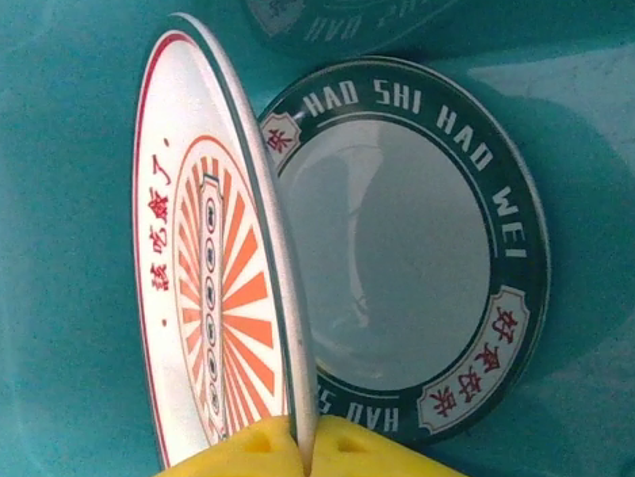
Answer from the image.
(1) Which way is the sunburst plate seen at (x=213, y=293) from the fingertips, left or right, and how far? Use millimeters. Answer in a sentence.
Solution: The TCP must translate sideways to align with the sunburst plate seen at (x=213, y=293), by 31 mm left.
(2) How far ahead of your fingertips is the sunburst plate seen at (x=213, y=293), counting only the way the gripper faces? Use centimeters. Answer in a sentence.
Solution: The approach-axis offset between the TCP and the sunburst plate seen at (x=213, y=293) is 7.1 cm.
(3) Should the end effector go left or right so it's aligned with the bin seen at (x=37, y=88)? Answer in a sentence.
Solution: The lateral correction needed for the bin seen at (x=37, y=88) is to the left.
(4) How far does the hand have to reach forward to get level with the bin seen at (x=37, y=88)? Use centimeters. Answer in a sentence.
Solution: Along the tool axis, the bin seen at (x=37, y=88) sits beyond the tool tip by 18.4 cm.
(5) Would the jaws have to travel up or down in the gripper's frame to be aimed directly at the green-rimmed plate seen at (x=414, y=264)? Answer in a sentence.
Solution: For pointing at the green-rimmed plate seen at (x=414, y=264), the required vertical shift in the end effector's frame is down.
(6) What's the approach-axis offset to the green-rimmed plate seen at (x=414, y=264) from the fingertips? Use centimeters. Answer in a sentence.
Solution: To be level with the green-rimmed plate seen at (x=414, y=264), the gripper must still advance 15.0 cm.
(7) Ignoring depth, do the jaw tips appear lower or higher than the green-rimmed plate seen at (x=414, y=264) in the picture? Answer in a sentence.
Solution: In the picture, the jaw tips appear lower than the green-rimmed plate seen at (x=414, y=264).
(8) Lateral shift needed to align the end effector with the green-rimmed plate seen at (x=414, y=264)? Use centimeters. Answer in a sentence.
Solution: The lateral offset of the green-rimmed plate seen at (x=414, y=264) from the gripper fingertips is 4.7 cm right.
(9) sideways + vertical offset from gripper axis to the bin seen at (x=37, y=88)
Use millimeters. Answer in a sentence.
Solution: The sideways and vertical offset from the gripper's axis to the bin seen at (x=37, y=88) is 129 mm left and 31 mm up.
